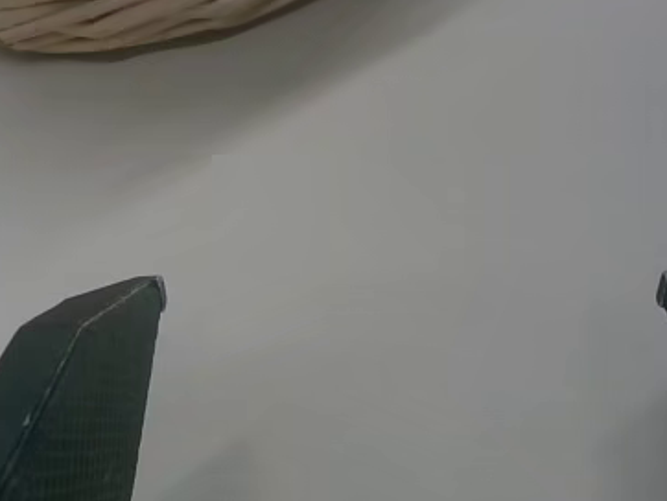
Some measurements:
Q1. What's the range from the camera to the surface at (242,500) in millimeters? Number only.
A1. 104

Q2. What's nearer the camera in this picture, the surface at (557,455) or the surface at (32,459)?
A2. surface at (32,459)

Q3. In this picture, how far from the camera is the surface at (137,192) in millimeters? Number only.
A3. 173

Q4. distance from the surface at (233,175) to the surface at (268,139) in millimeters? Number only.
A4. 14

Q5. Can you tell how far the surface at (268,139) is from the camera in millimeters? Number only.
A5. 177

